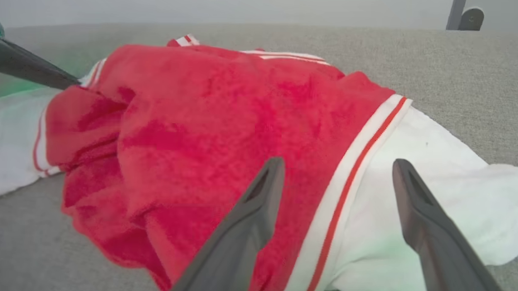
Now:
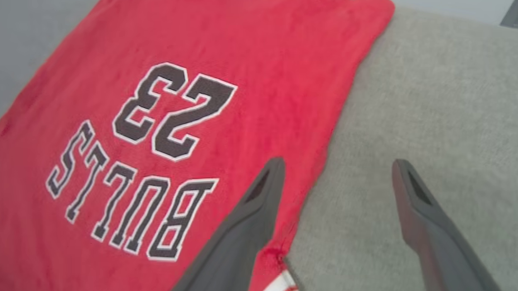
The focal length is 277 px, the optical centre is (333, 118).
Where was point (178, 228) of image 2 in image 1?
hidden
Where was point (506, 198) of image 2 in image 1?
[500, 127]
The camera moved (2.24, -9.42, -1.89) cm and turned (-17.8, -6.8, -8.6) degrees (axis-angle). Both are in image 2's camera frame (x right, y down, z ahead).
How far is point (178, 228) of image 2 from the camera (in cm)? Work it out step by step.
Match in image 1: hidden, so can't triangulate
Estimated depth ≈ 21.2 cm
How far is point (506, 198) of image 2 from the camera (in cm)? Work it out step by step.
Match in image 1: (500, 127)
Lens distortion: small
Corrected for the turn = (500, 127) rotated by (17.8, 6.8, 8.6) degrees = (557, 67)
Disparity in y = 67 - 198 = -131 px
Pixels from centre = 67 - 118 = -51 px
Depth = (focal length · move down - pixels from centre · move ahead) / disparity = (277 · (-9.42) - (-51) · (-1.89)) / (-131) = (-2609.34 - 96.39) / (-131) = -2705.73 / (-131) = 20.7 cm
